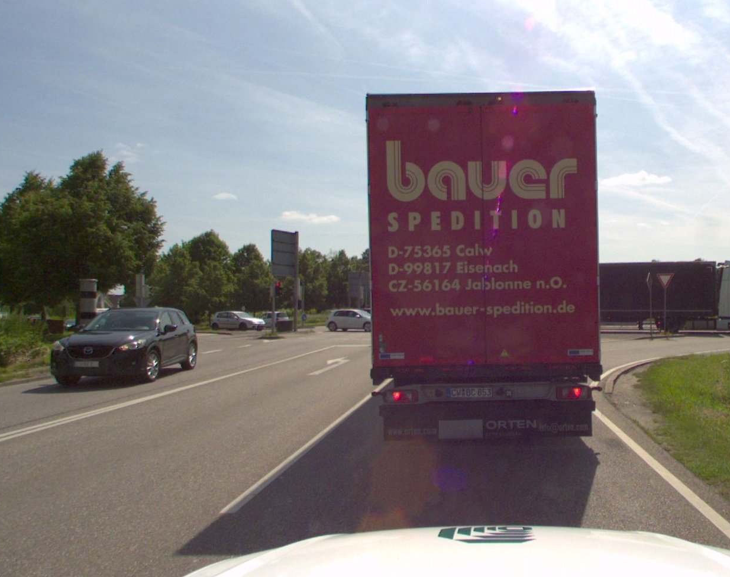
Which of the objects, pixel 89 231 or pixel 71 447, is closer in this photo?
pixel 71 447

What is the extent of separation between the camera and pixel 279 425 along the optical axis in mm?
8009

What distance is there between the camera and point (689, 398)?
8.59 metres

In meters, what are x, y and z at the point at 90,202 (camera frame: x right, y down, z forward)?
(-13.50, -4.29, 33.08)

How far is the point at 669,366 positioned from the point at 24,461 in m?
13.4

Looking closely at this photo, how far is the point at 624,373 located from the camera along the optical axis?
12.4 metres

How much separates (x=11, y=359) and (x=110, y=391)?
32.3 feet

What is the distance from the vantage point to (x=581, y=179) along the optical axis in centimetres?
605

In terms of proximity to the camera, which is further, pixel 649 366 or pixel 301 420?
pixel 649 366

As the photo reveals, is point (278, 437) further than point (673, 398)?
No

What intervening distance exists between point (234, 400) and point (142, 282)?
2244 centimetres

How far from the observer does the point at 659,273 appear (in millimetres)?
26642

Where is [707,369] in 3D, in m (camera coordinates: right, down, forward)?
(8.98, 2.08, 13.51)

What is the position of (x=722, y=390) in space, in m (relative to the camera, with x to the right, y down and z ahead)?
(7.68, 2.16, 11.00)

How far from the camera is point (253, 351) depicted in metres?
22.6

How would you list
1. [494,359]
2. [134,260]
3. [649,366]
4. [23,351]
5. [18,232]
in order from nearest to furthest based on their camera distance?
1. [494,359]
2. [649,366]
3. [23,351]
4. [18,232]
5. [134,260]

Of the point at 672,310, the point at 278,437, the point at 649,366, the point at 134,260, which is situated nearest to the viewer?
the point at 278,437

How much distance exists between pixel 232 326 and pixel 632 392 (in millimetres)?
36369

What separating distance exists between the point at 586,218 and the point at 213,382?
31.6 feet

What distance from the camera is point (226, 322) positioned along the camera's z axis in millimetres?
43720

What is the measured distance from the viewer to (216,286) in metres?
80.9

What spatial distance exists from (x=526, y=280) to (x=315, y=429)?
11.0 feet

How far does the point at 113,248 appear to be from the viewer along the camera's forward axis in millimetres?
31875
